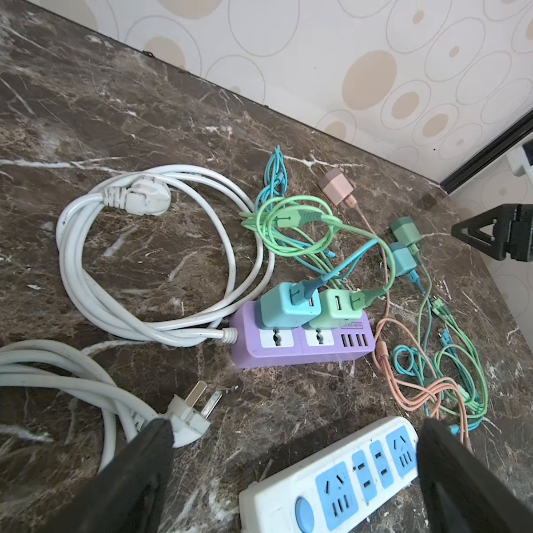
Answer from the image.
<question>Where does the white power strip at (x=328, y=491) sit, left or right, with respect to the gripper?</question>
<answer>right</answer>
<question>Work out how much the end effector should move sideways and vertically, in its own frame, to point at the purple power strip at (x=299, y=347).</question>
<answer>0.8 cm right and 9.8 cm down</answer>
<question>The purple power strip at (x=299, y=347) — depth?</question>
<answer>around 27.5 cm</answer>
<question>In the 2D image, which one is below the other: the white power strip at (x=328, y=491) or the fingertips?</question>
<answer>the white power strip at (x=328, y=491)</answer>
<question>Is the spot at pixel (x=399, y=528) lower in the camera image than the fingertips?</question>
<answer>yes</answer>
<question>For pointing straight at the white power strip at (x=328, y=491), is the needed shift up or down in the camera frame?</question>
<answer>down</answer>
